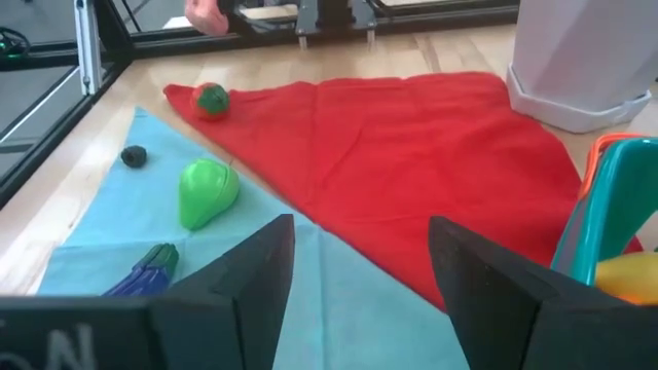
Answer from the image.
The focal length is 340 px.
1. fingertips—the dark berry at (134, 154) distance?
approx. 0.33 metres
